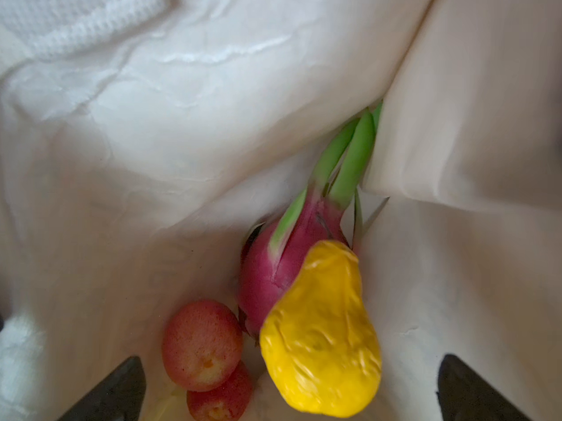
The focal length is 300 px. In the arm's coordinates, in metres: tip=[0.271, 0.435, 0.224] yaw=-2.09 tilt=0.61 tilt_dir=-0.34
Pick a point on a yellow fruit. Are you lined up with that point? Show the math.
Yellow fruit: pixel (321, 343)
Going straight down, the gripper lands at: (296, 329)
Error right in the picture ≈ 0.012 m
Error up in the picture ≈ -0.006 m
Picture right, in the arm's axes = (cos(yaw), sin(yaw)) = (cos(-2.09), sin(-2.09)) = (-0.496, -0.868)
Picture up, in the arm's axes = (-sin(yaw), cos(yaw)) = (0.868, -0.496)
Move = error right * picture right + error up * picture up = 0.012 * (-0.496, -0.868) + (-0.006) * (0.868, -0.496) = (-0.011, -0.007) m
Goal = tip + move = (0.271, 0.435) + (-0.011, -0.007) = (0.260, 0.428) m
Distance to move = sqrt((-0.011)^2 + (-0.007)^2) = 0.013 m
Lined up (within 0.02 m)? 0.013 < 0.02, so yes
